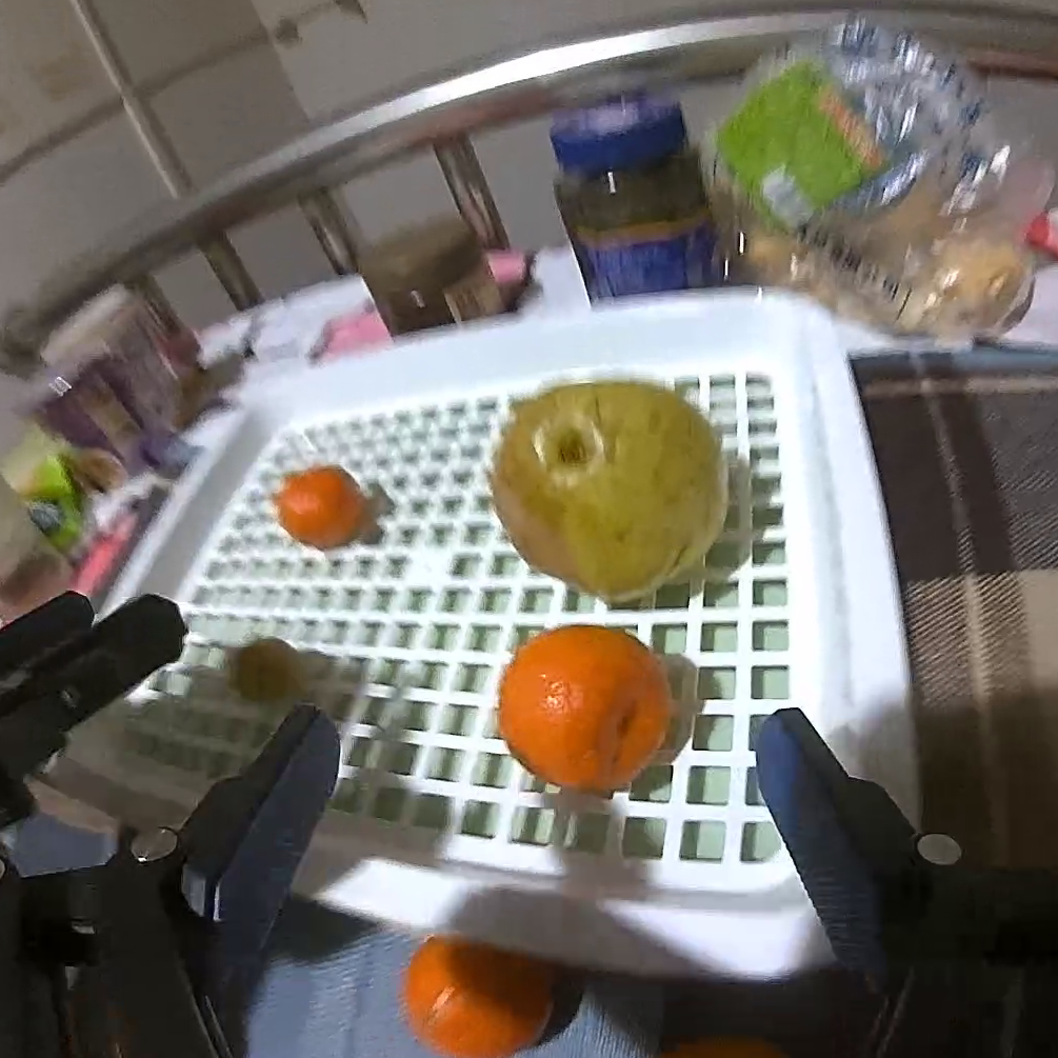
> Sorting by position in the frame with the highest in the image listed first, which of the large orange seen at (x=583, y=696) or the large yellow-green fruit seen at (x=606, y=473) comes first?
The large yellow-green fruit
> If a gradient fades the image to black at its bottom edge, which of the large orange seen at (x=583, y=696) or the large yellow-green fruit seen at (x=606, y=473) would be dimmed more?
The large orange
